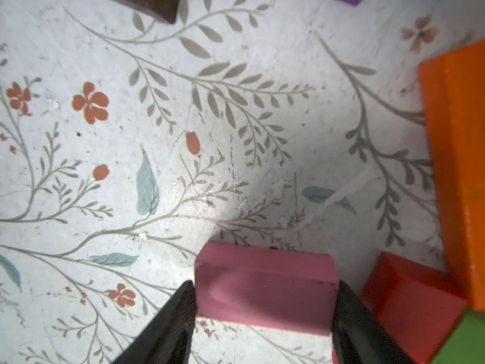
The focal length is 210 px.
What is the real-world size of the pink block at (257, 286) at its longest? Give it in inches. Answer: 2.3 inches
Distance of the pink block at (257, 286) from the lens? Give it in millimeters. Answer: 88 millimeters
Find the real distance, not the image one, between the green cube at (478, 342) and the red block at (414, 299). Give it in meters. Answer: 0.032 meters
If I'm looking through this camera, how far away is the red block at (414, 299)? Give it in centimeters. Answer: 8.0 centimeters
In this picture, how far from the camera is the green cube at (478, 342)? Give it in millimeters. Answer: 83 millimeters
